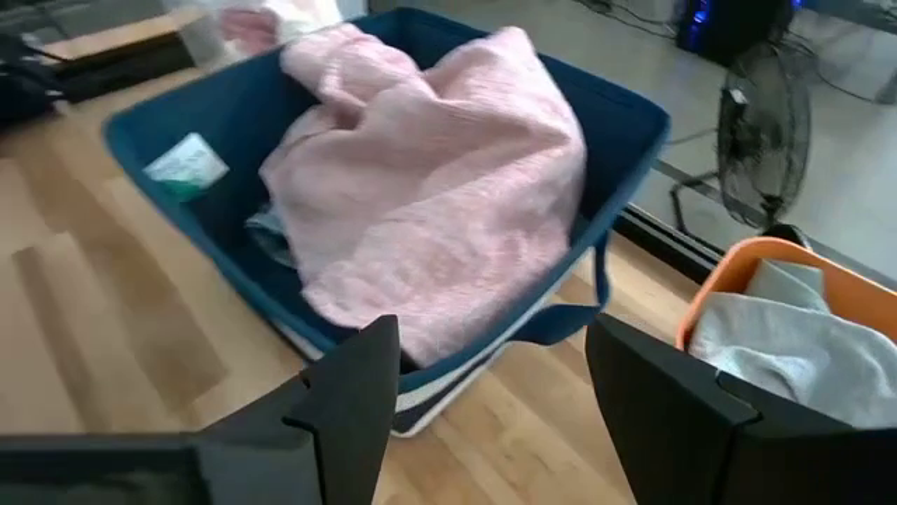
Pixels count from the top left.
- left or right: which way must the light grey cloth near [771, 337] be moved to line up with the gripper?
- left
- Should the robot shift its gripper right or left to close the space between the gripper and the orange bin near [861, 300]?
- right
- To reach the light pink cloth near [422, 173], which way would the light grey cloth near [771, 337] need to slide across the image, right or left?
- left
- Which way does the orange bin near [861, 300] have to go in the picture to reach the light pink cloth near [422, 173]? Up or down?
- up
